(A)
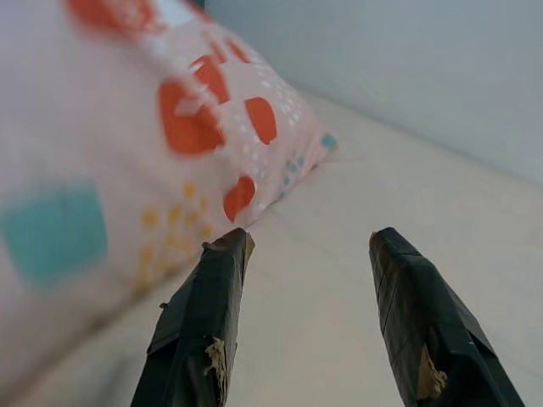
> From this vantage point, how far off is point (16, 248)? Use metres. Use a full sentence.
The range from the camera to point (16, 248) is 0.180 meters.
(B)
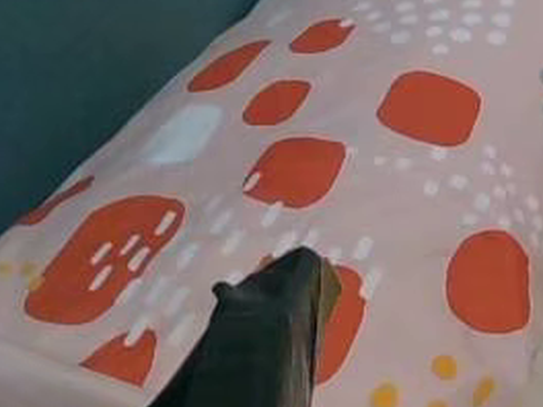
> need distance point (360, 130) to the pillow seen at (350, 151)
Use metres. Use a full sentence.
In the real scene, point (360, 130) and the pillow seen at (350, 151) are separated by 0.017 meters, point to point.
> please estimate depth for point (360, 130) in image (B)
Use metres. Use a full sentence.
Looking through the camera, point (360, 130) in image (B) is about 0.456 meters away.
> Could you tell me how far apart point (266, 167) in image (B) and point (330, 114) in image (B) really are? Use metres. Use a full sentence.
The straight-line distance between point (266, 167) in image (B) and point (330, 114) in image (B) is 0.052 meters.
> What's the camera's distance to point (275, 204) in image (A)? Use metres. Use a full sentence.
Seen from the camera, point (275, 204) in image (A) lies at a depth of 0.473 meters.
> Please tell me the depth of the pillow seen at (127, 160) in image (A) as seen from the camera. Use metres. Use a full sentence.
The z-distance from the camera to the pillow seen at (127, 160) in image (A) is 0.234 meters.
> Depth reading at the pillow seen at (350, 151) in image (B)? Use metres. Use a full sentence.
The pillow seen at (350, 151) in image (B) sits 0.446 meters from the camera.
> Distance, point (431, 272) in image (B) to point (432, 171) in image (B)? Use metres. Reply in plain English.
Straight-line distance, point (431, 272) in image (B) to point (432, 171) in image (B): 0.058 meters.
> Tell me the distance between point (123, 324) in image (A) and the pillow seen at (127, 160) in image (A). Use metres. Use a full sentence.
Going straight from point (123, 324) in image (A) to the pillow seen at (127, 160) in image (A) covers 0.138 meters.
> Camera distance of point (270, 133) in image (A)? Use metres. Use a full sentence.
Measured from the camera, point (270, 133) in image (A) is 0.435 meters away.
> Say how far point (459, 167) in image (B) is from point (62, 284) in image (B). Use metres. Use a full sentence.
The distance of point (459, 167) in image (B) from point (62, 284) in image (B) is about 0.208 meters.
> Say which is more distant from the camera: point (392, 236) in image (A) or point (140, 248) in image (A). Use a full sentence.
Of point (392, 236) in image (A) and point (140, 248) in image (A), the one sitting further away is point (140, 248) in image (A).
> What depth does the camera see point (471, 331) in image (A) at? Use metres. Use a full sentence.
The distance from the camera to point (471, 331) in image (A) comes out to 0.066 meters.
